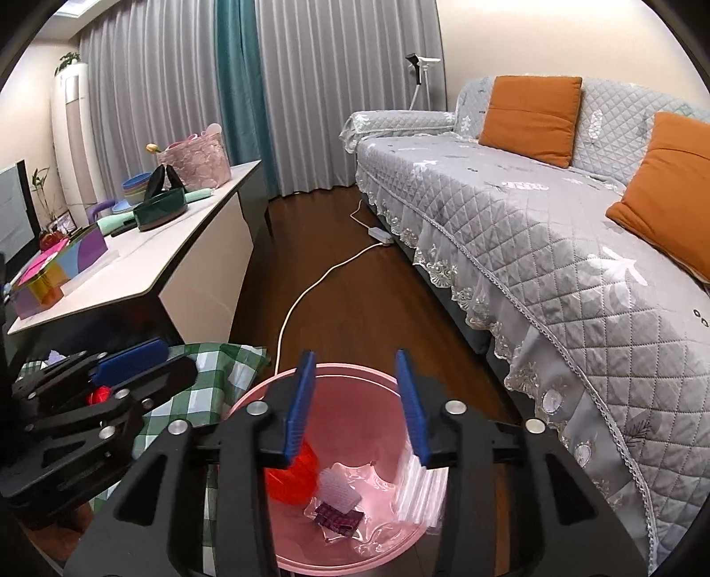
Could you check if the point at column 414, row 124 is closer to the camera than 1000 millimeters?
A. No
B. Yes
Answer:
A
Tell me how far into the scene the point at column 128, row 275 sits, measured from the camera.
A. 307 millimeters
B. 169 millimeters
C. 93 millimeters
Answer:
A
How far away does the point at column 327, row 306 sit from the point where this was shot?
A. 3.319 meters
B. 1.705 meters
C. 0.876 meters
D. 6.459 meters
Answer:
C
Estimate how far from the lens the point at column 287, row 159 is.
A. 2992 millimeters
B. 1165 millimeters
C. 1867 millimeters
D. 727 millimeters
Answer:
C
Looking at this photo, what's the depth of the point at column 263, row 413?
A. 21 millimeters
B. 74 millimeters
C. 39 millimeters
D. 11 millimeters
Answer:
B
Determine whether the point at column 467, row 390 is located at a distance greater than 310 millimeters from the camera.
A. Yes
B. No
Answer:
A
